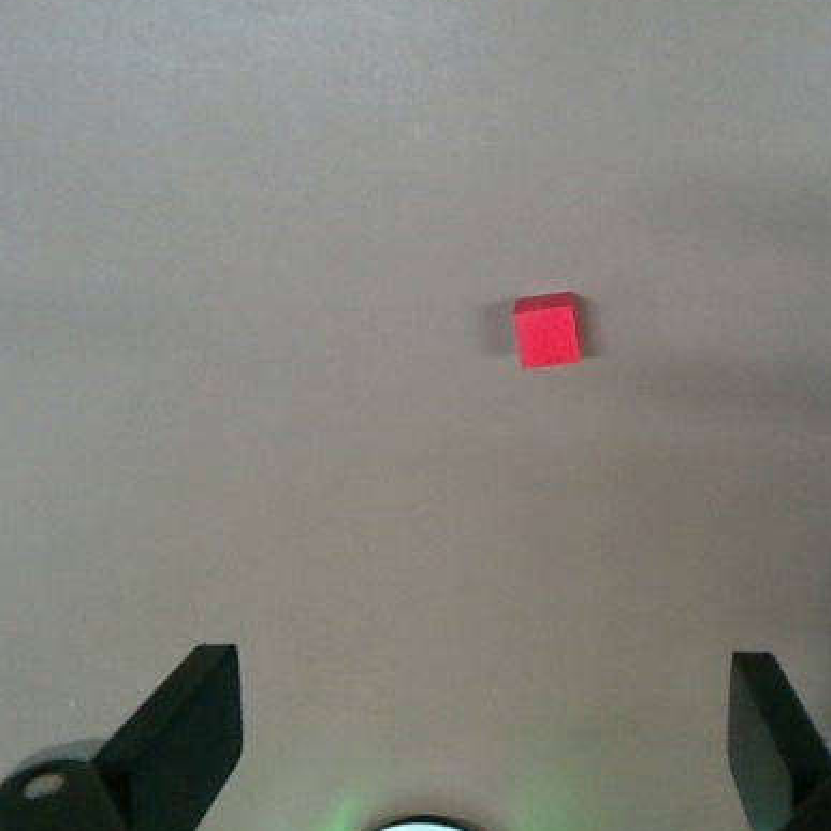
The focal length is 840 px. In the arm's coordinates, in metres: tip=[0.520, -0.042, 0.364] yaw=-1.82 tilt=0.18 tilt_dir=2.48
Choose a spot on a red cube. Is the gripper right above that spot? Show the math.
Red cube: pixel (544, 321)
Spot straight below the gripper: (563, 350)
Gap right in the image ≈ -0.011 m
Gap up in the image ≈ 0.017 m
Image right, in the arm's axes = (cos(yaw), sin(yaw)) = (cos(-1.82), sin(-1.82)) = (-0.247, -0.969)
Image up, in the arm's axes = (-sin(yaw), cos(yaw)) = (0.969, -0.247)
Move = gap right × image right + gap up × image up = -0.011 × (-0.247, -0.969) + 0.017 × (0.969, -0.247) = (0.019, 0.006) m
Target = tip + move = (0.520, -0.042) + (0.019, 0.006) = (0.539, -0.036) m
Length of the move = √(0.019² + 0.006²) = 0.01992 m
Lined up (within 0.02 m)? 0.01992 < 0.02, so yes
